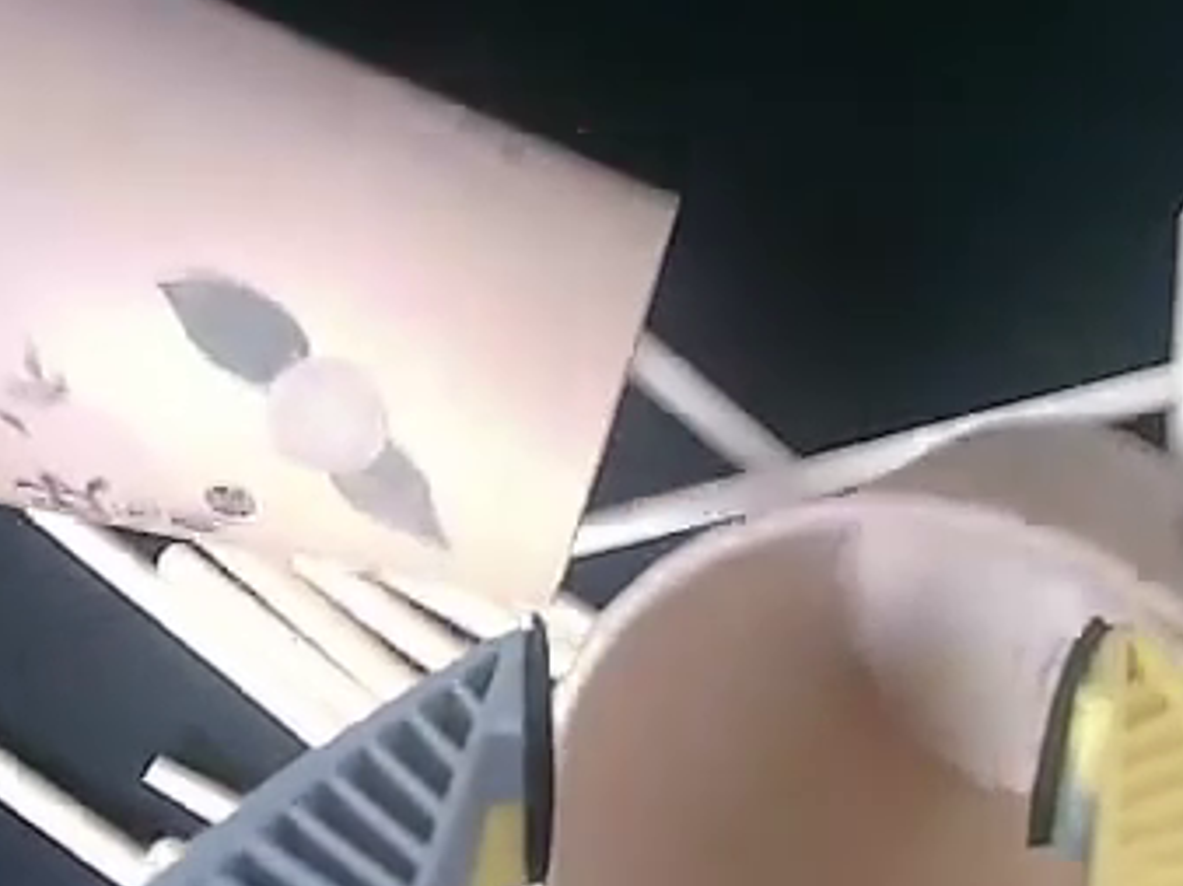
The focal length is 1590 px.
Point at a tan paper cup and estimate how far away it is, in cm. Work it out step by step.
Location: (110, 257)
Edges: (120, 522), (271, 30)
Size in pixels = sqrt((271 - 120)**2 + (522 - 30)**2) = 515 px
Actual size ~ 5.5 cm
Distance = focal length * actual size / size in pixels = 1590 * 5.5 / 515 = 17.0 cm
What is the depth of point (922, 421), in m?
0.232
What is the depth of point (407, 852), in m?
0.104
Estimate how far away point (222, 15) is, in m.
0.173
